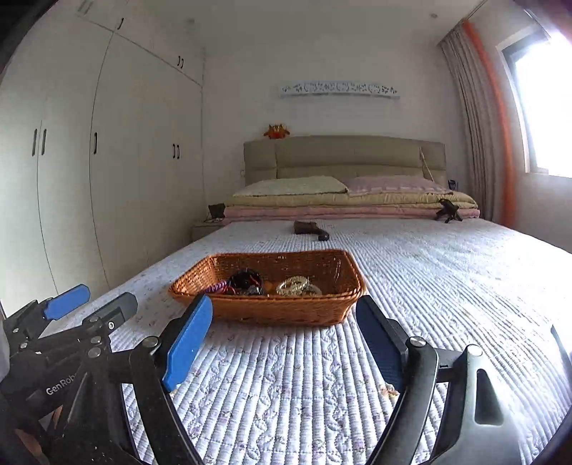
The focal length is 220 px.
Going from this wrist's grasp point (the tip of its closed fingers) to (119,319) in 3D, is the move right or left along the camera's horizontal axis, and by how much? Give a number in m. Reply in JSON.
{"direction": "left", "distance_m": 0.111}

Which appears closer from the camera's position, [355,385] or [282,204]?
[355,385]

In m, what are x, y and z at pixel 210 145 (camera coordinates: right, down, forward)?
(-0.755, -0.933, 1.993)

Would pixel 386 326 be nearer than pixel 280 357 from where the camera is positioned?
Yes

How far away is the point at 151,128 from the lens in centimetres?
125.6

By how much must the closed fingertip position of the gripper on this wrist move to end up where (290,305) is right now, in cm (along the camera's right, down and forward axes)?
(0.6, 4.5, 12.9)

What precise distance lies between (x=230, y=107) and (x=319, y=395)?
2313mm

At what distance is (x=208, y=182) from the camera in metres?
2.08

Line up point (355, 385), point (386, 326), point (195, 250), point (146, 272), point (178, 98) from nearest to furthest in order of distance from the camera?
point (386, 326) < point (355, 385) < point (146, 272) < point (195, 250) < point (178, 98)

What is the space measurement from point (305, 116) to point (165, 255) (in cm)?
169.4

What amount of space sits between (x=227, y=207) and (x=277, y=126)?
1.01 metres

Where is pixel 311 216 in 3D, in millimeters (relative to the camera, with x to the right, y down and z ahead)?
(148, -123, 1249)

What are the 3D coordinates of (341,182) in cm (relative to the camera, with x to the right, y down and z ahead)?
(37.3, -36.8, 138.3)

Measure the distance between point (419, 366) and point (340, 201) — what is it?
4.068 ft

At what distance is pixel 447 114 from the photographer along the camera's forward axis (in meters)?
1.53

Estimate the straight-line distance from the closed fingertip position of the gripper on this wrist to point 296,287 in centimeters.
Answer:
22.4

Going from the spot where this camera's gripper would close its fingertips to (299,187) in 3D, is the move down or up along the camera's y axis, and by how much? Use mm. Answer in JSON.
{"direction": "up", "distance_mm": 346}

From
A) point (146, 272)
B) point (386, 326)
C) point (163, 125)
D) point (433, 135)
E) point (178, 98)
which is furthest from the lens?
point (433, 135)

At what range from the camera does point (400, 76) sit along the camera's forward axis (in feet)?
5.01

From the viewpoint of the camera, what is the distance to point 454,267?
43.3 centimetres

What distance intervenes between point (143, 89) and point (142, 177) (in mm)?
678

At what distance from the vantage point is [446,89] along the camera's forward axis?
144.5 cm

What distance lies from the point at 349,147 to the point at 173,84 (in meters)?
1.65

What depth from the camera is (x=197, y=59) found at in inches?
63.89

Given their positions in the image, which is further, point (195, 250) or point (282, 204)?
point (282, 204)

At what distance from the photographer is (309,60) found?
5.386ft

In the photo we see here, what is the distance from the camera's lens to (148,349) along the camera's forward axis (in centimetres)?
6.6
